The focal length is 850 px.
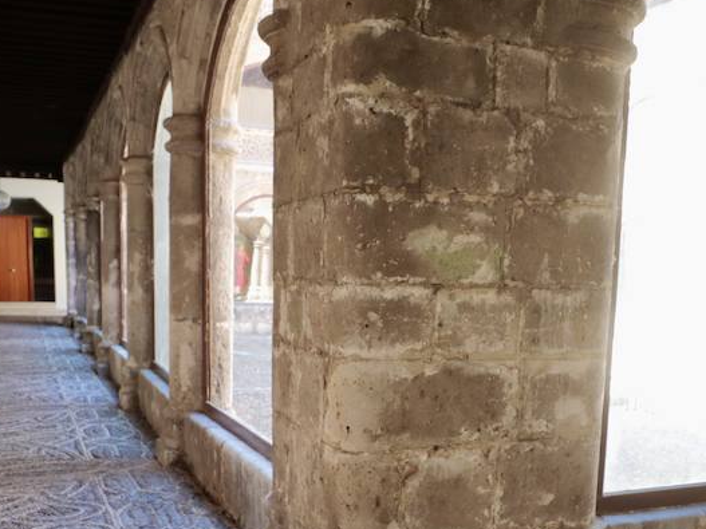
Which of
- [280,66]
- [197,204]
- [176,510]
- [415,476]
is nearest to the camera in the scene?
[415,476]

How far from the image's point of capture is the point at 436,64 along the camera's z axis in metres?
2.76

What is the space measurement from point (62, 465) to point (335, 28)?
4.10 metres

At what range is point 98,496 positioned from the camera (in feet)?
16.3

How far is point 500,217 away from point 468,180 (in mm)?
167

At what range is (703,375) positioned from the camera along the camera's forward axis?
410 inches

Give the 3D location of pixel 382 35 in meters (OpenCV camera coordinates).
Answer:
(0.10, -0.67, 2.71)

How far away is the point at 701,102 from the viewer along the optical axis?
53.6ft

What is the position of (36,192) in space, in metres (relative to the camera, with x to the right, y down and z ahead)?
(-8.18, -1.74, 23.42)

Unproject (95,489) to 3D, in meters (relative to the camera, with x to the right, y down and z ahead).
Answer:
(-1.55, 1.37, 5.11)

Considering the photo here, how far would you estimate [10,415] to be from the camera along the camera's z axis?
25.1 ft

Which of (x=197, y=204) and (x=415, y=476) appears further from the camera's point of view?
(x=197, y=204)

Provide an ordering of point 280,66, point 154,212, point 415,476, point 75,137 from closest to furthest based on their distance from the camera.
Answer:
point 415,476 → point 280,66 → point 154,212 → point 75,137

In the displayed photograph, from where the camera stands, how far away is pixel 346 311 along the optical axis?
8.78ft

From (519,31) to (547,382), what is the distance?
115cm

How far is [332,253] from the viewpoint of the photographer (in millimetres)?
2726

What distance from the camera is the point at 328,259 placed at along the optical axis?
108 inches

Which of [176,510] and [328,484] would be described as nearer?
[328,484]

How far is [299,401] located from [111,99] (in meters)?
7.67

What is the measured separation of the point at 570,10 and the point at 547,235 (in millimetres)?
737

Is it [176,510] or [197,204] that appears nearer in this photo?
[176,510]

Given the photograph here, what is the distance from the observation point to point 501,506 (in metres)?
2.83

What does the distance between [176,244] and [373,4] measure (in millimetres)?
3370
